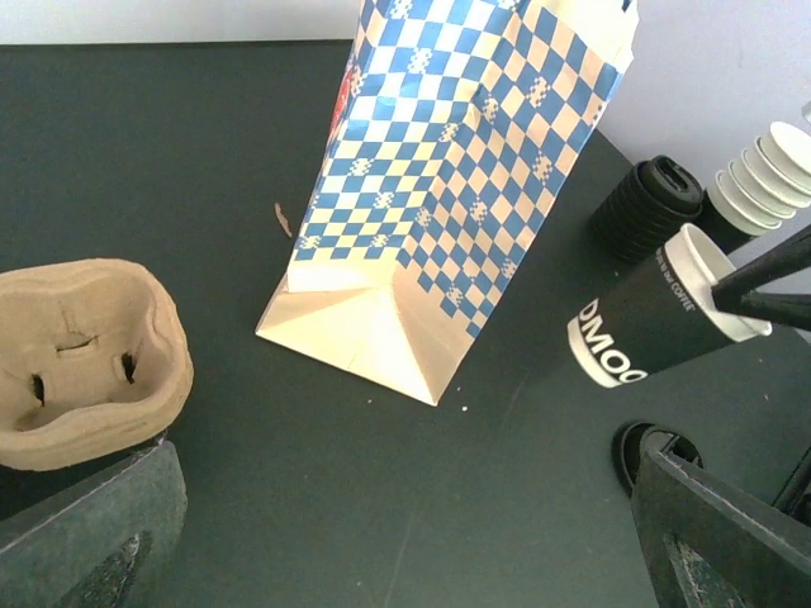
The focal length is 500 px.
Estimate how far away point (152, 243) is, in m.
0.39
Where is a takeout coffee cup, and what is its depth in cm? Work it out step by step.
Location: (657, 322)
Endpoints: (584, 369), (710, 289)
Size in pixels = √((710 − 584)² + (369 − 289)²) = 149 px
Actual size ≈ 10.4 cm
Distance = focal length × actual size ÷ size in pixels = 500 × 10.4 ÷ 149 = 34.9 cm
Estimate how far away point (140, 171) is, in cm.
42.3
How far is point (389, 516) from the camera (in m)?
0.34
